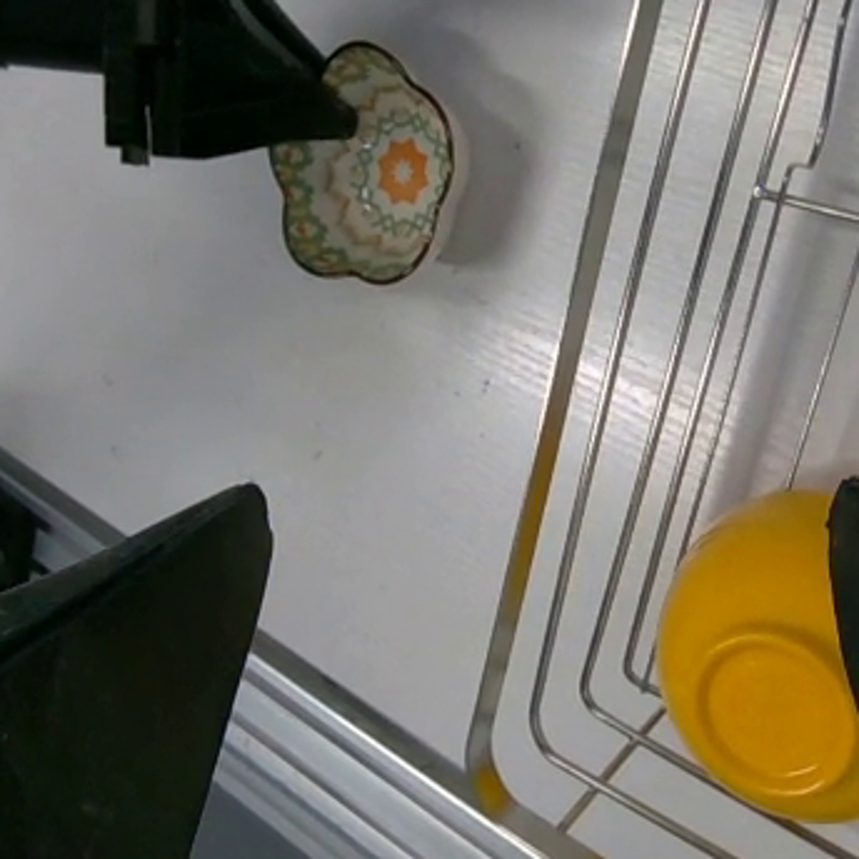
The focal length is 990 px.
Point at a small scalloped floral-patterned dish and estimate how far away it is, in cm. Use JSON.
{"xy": [368, 196], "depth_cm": 43.3}
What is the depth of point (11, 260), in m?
0.598
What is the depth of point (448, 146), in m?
0.401
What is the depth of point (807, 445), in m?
0.362
